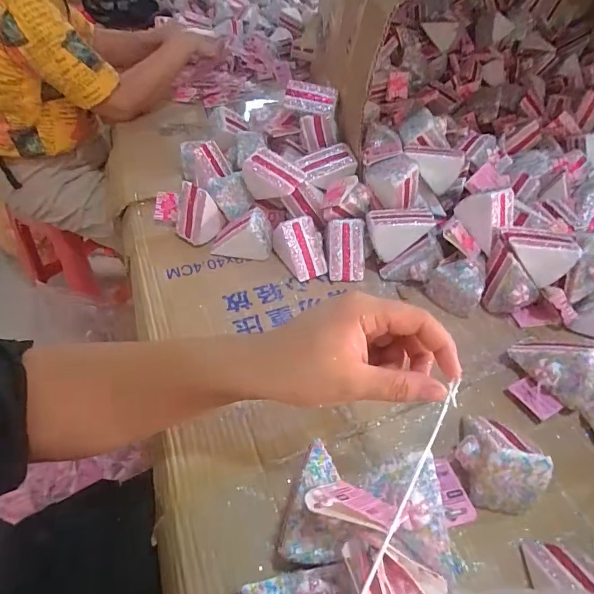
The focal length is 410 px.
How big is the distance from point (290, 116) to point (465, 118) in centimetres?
39.8

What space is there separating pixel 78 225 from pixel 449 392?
1.051 meters

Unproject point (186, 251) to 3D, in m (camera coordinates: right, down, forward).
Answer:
(-0.171, -0.071, 0.629)

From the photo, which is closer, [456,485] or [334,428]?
[456,485]

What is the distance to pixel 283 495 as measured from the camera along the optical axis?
38.0cm

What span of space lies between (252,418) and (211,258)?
273mm

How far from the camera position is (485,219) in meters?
0.538

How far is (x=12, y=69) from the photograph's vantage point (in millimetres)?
816

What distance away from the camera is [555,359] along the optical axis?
0.435 m

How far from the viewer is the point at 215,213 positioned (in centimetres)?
59.2

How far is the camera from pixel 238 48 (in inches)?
45.36

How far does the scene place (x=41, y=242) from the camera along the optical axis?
1.580 m

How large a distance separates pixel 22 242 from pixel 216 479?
4.152ft

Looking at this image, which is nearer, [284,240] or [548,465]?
[548,465]

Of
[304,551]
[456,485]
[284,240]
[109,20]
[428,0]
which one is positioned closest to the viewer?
[304,551]

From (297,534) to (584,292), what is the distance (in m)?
0.444

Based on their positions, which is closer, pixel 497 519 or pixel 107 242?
pixel 497 519

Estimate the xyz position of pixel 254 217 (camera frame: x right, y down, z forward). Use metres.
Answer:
(-0.061, -0.114, 0.579)

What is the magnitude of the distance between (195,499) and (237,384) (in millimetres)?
163

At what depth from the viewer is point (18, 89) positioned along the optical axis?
0.851 metres

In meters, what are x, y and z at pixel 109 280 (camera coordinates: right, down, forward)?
(-0.787, -0.070, 1.707)

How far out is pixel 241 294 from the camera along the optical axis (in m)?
0.565

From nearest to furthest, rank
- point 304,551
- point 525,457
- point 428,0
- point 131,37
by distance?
point 304,551, point 525,457, point 428,0, point 131,37
